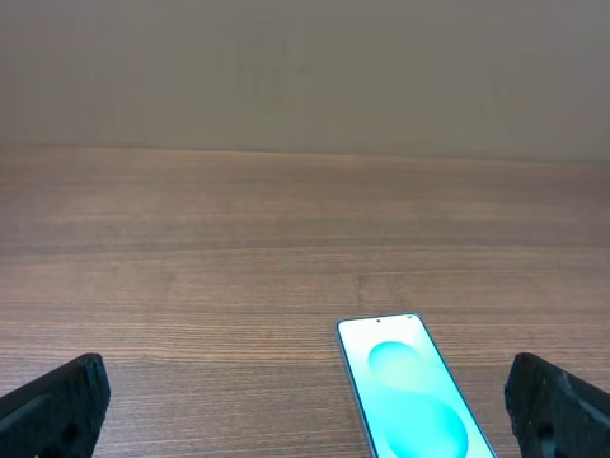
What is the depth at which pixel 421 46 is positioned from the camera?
540 millimetres

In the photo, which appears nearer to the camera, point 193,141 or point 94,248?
point 94,248

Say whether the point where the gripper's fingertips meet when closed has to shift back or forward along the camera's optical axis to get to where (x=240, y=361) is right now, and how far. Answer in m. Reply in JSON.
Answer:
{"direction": "forward", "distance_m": 0.198}

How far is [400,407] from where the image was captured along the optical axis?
0.258m

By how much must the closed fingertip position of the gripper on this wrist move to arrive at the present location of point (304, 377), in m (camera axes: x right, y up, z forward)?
(-0.001, -0.068, 0.189)

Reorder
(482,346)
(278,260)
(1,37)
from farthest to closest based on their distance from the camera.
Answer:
(1,37) > (278,260) > (482,346)

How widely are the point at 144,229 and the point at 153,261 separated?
0.058 m

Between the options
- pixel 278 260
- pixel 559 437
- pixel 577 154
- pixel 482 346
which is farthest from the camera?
pixel 577 154

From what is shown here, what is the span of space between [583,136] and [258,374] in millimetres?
618

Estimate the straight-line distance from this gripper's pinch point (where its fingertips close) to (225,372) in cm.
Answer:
20.9

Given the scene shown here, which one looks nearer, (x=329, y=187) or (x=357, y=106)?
(x=329, y=187)

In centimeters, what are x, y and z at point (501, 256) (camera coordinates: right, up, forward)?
(19.9, -2.8, 41.4)

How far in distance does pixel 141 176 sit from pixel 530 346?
0.465 meters

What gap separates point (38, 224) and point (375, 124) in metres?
0.439

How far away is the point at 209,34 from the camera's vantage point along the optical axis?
52.3 cm

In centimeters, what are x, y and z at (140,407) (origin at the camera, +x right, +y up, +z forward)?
(-10.4, -11.3, 26.0)

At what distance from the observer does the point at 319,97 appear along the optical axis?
22.51 inches

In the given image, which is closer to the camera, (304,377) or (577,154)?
(304,377)

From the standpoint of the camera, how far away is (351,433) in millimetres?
252

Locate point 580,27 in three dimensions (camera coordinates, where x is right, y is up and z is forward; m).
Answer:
(0.363, 0.266, 0.533)

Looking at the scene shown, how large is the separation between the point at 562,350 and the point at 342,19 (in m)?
0.440

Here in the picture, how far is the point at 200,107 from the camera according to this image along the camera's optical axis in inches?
22.58

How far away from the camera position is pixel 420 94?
0.575 m

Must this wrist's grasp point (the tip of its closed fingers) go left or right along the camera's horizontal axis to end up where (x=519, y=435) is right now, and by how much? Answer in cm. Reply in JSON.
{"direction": "right", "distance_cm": 4.8}

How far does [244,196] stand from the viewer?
493 mm

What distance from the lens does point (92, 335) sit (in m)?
0.308

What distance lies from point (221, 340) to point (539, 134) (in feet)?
1.852
